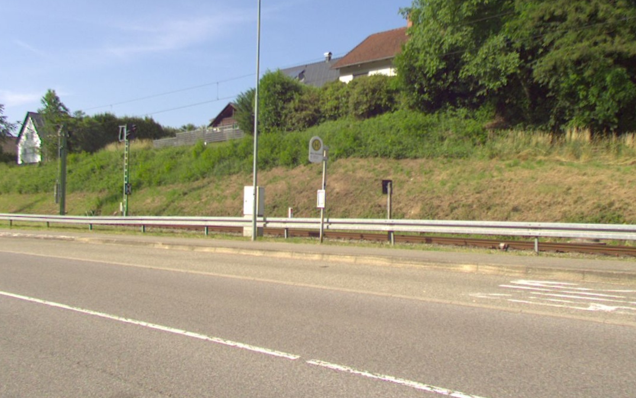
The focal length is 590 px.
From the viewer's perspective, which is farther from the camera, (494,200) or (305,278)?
(494,200)

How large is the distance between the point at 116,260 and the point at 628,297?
38.9ft

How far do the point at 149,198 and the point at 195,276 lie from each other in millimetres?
35878

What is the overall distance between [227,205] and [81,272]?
2390 centimetres

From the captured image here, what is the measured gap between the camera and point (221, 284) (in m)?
10.7

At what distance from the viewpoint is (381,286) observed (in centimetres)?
1034

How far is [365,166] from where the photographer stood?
31483 mm

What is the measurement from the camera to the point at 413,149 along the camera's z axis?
104ft

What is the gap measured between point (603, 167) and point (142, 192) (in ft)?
120

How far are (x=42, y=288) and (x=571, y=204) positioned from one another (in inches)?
724

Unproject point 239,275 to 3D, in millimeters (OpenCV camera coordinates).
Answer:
(-1573, 1489, 11851)

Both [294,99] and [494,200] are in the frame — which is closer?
[494,200]

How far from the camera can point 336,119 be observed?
40.8 meters

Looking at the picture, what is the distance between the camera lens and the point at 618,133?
30.1 metres

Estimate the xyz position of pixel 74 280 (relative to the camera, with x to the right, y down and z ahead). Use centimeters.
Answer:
(-481, 155, 1156)

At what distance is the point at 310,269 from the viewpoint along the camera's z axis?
12.9 meters

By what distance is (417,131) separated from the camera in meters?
32.8

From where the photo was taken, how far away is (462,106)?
116 ft

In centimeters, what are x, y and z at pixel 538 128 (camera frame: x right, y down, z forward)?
(1159, -357, 3123)

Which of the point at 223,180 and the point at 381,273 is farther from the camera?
the point at 223,180

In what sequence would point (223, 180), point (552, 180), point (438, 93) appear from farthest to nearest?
point (223, 180), point (438, 93), point (552, 180)

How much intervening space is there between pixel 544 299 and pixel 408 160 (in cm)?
2261

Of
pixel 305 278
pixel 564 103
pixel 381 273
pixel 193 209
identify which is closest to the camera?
pixel 305 278
